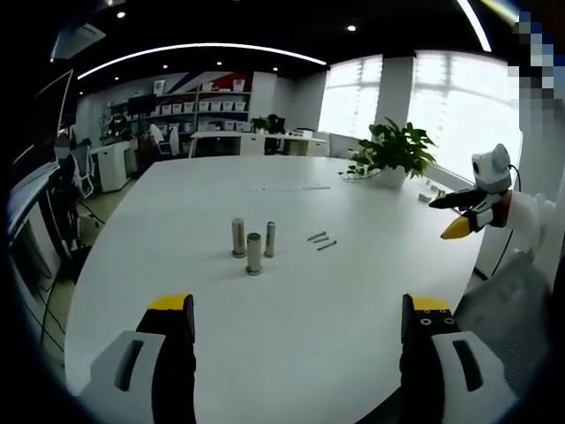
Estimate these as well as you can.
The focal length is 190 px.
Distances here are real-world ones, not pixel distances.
Query: Checking: how far is pixel (337, 107) from pixel (331, 357)?
Result: About 14.2 ft
Query: Pixel (244, 329) and pixel (346, 117): which of them is farther from the lens?
Result: Pixel (346, 117)
Query: Depth-wise, which is further back, pixel (331, 357) or pixel (407, 94)?
Result: Pixel (407, 94)
Query: distance from camera to pixel (312, 151)?
Result: About 10.9 ft
Query: Pixel (326, 138) — depth?
Result: About 13.0 ft
Query: Quick sanity check: pixel (337, 107) more than 20 ft out from the camera? (Y/N)
Result: N
Query: How far does pixel (312, 151) sit from pixel (346, 117)?
Result: About 3.7 ft
